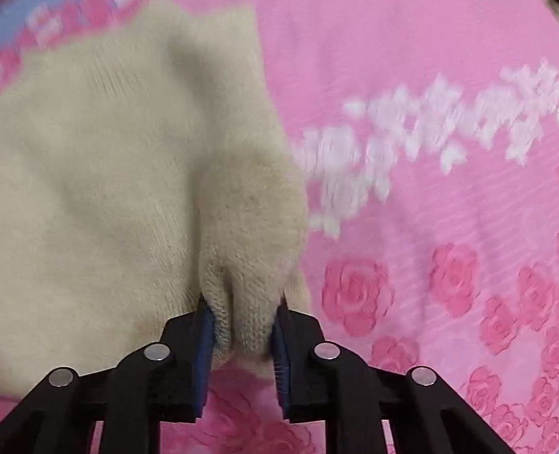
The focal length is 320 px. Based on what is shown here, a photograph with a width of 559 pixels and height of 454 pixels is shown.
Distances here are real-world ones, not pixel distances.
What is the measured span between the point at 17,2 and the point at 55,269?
1.551ft

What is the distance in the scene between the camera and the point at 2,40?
243mm

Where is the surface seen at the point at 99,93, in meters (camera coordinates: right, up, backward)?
(-0.129, 0.098, -0.191)

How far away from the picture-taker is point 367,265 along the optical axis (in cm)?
15.8

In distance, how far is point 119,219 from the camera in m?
0.162

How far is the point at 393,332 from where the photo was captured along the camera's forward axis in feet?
0.491

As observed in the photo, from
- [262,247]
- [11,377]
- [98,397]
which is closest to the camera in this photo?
[98,397]

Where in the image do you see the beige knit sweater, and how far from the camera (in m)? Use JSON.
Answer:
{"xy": [48, 197], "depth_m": 0.174}

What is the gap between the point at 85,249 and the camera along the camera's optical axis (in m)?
0.163

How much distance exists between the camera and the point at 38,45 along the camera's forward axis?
22.7 cm

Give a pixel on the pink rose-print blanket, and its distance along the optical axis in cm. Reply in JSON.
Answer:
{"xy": [448, 84], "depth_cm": 18.0}

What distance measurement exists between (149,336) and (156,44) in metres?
0.199

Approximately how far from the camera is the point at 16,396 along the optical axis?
0.137 meters

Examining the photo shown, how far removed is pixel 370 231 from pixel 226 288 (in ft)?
0.287

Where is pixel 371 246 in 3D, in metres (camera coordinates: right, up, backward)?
(0.048, -0.010, -0.160)

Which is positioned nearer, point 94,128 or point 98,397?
point 98,397

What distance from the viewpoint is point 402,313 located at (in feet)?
0.497

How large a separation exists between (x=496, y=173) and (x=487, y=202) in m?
0.022

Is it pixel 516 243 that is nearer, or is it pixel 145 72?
pixel 516 243
